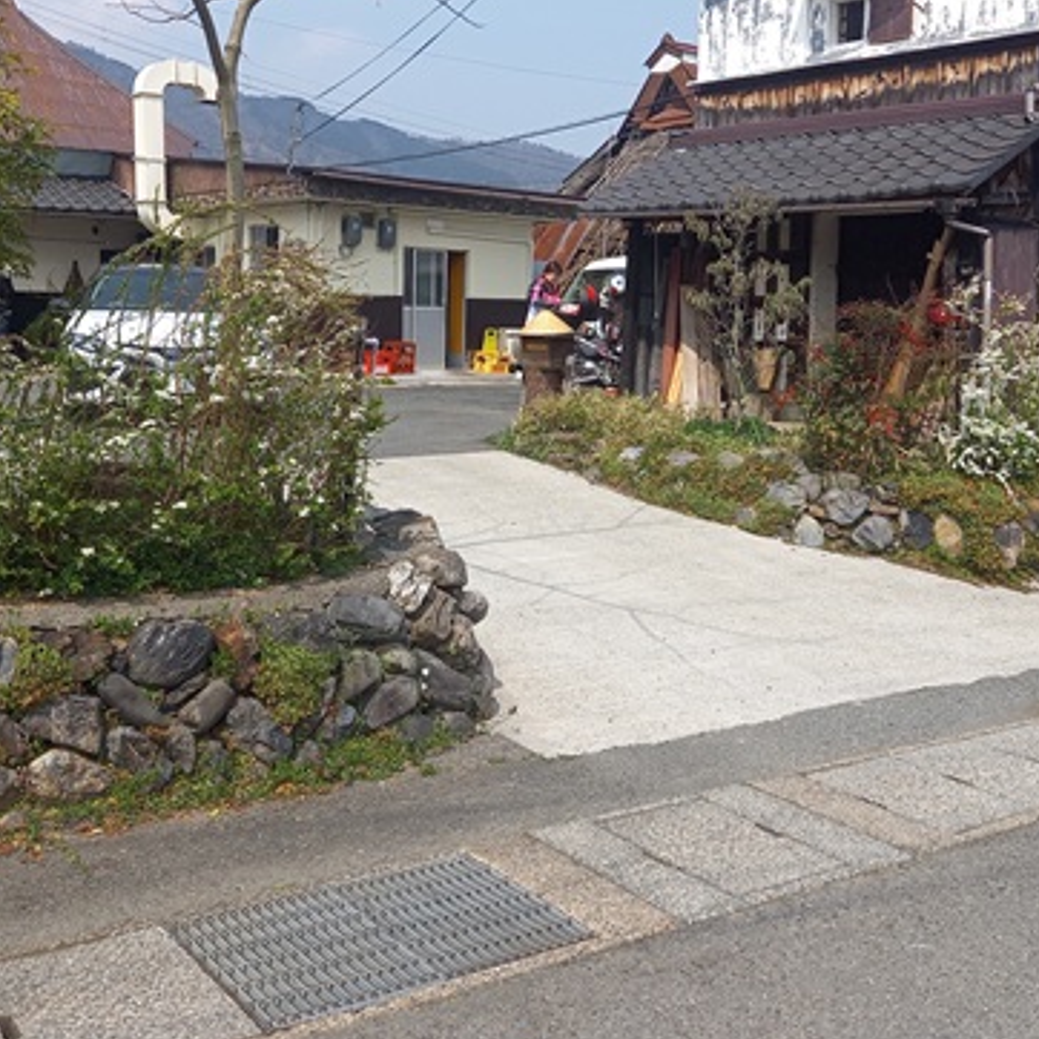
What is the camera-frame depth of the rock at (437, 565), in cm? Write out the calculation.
Edge pixels: (425, 549), (464, 587)
Real span parallel to the image plane ~ 22.0 cm
Span in pixels = sqrt((464 - 425)**2 + (587 - 549)**2) = 54 px
Focal length ~ 1330 px
Distance from the camera = focal length * real span / span in pixels = 1330 * 22.0 / 54 = 541.9 cm
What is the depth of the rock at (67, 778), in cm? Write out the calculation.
Edge pixels: (22, 773), (111, 774)
Real span parallel to the image plane ~ 29.1 cm
Span in pixels = sqrt((111 - 22)**2 + (774 - 773)**2) = 89 px
Distance from the camera = focal length * real span / span in pixels = 1330 * 29.1 / 89 = 434.9 cm
